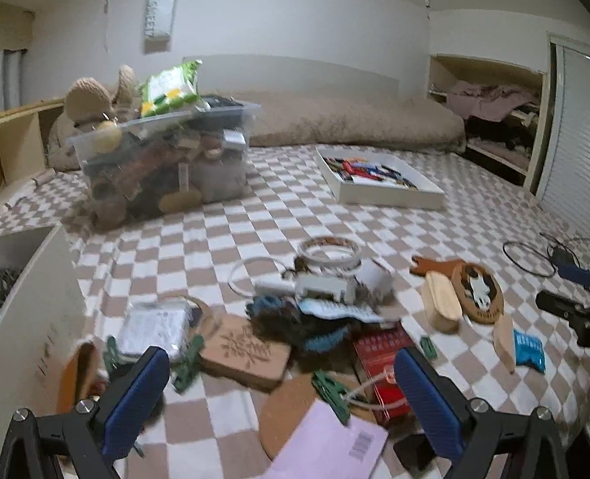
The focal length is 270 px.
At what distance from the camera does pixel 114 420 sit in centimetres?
5.2

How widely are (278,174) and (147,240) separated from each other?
1.278 feet

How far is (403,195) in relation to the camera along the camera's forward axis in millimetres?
560

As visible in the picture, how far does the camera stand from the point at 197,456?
0.445 feet

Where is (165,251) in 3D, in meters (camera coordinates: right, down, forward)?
(-0.194, 0.015, 0.372)

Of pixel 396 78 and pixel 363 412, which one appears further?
pixel 396 78

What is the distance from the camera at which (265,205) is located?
1.726 ft

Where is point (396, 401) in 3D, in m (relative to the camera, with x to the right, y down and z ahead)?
(0.078, 0.117, 0.162)

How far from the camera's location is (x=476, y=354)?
0.751 feet

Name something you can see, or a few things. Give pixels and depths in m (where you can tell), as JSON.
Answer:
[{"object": "clear bin", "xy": [169, 164]}, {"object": "white container", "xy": [15, 339]}, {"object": "green clip", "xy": [330, 392], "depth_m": 0.180}, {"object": "red box", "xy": [383, 361], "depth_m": 0.196}, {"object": "round cork mat", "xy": [287, 409], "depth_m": 0.176}, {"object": "pink booklet", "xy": [317, 466], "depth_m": 0.135}]

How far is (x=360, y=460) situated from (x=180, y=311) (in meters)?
0.216

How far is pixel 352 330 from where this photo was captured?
0.214 meters

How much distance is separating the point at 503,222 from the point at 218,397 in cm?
78.2

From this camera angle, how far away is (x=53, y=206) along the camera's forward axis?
1.556 ft

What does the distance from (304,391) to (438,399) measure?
0.148m

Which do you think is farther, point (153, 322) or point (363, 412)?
point (153, 322)

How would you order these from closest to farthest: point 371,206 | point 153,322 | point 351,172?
point 153,322 < point 371,206 < point 351,172

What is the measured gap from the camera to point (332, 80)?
1.216 metres
